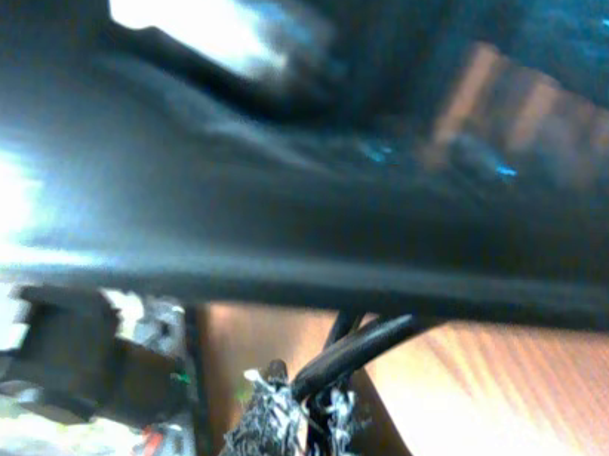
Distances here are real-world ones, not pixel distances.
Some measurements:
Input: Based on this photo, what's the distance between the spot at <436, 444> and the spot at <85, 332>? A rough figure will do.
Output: It comes to 25 centimetres.
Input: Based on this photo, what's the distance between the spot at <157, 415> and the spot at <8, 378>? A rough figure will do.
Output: It comes to 12 centimetres.
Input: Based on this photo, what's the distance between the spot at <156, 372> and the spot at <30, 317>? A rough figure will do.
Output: It comes to 11 centimetres.
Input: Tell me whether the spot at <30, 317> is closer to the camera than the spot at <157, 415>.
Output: yes
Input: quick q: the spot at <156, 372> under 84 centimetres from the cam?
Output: yes
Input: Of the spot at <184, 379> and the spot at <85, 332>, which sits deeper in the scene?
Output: The spot at <184, 379> lies farther out.
